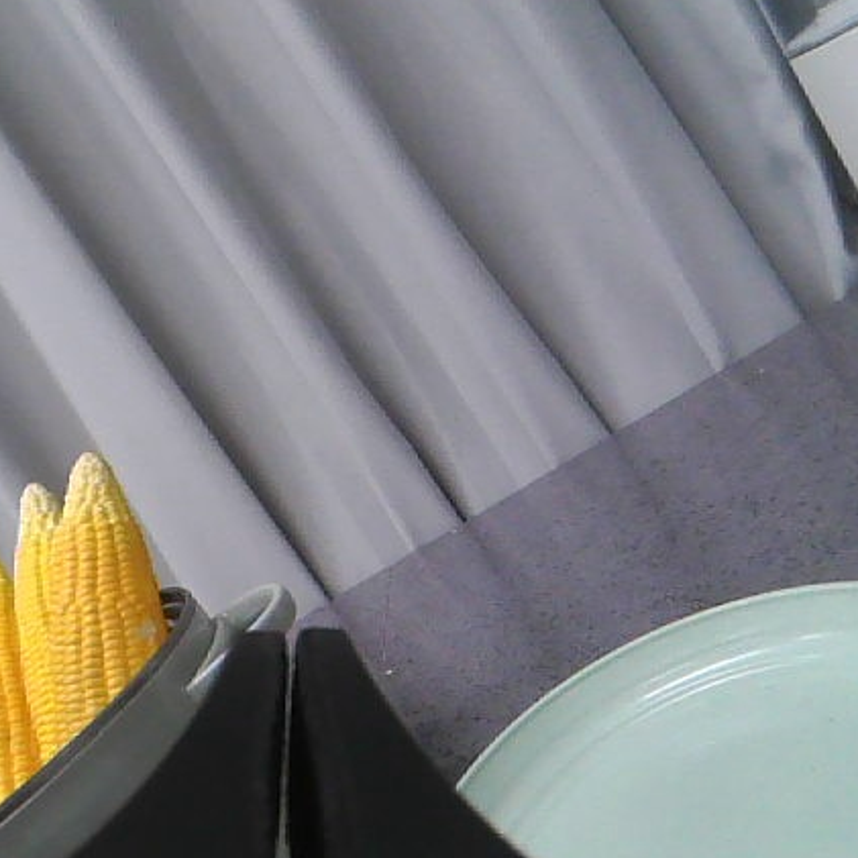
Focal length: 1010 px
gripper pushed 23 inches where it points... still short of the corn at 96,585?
no
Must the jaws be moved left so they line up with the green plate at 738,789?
no
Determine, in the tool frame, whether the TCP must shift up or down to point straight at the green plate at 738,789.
Go down.
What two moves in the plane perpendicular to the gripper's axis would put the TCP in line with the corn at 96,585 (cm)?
Shift 7.2 centimetres to the left and 11.6 centimetres down.
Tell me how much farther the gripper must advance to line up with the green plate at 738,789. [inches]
About 6.0 inches along the axis.
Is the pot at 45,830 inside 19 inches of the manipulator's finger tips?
yes
